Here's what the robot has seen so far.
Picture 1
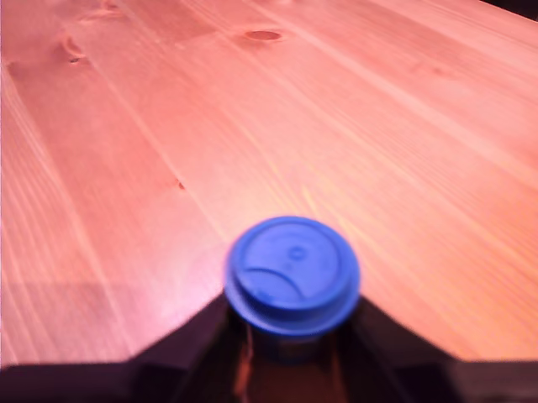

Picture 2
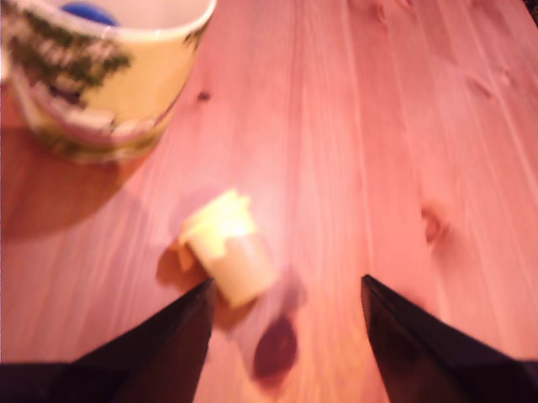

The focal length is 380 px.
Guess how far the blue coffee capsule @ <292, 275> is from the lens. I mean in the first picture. 90 millimetres
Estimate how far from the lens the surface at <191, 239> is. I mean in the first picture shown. 153 millimetres
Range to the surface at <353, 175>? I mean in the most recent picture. 255 millimetres
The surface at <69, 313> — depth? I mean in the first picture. 131 millimetres
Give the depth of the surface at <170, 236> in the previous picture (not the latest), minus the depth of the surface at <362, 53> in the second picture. -187 millimetres
